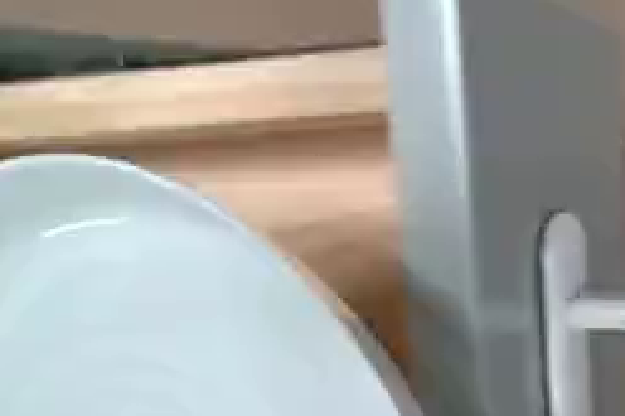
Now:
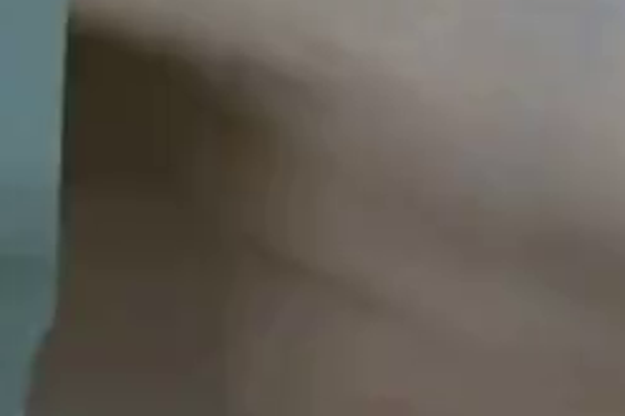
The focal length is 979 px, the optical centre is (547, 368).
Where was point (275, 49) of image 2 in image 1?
out of view
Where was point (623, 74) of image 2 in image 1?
out of view
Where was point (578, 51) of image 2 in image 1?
out of view
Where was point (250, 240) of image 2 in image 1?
out of view
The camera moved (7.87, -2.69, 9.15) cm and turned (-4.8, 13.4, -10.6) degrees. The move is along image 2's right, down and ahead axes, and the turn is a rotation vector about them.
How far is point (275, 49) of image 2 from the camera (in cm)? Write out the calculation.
Match in image 1: out of view, so can't triangulate
Estimated depth: about 37.3 cm
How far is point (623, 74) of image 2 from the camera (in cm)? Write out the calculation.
Match in image 1: out of view, so can't triangulate
Estimated depth: about 36.0 cm
